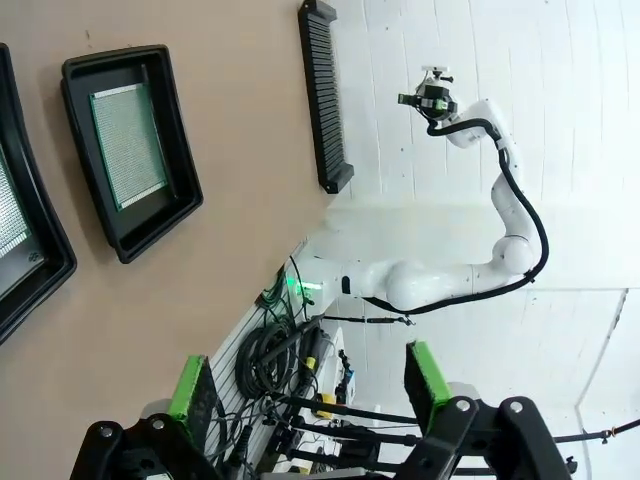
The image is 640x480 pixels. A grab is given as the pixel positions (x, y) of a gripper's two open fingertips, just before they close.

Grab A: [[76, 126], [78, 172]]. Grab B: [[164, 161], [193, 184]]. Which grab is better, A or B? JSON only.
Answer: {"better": "B", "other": "too_narrow"}

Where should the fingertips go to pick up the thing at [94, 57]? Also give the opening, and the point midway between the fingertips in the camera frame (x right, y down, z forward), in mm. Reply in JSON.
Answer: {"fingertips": [[59, 155], [93, 142]], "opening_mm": 40, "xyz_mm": [-207, -82, 255]}

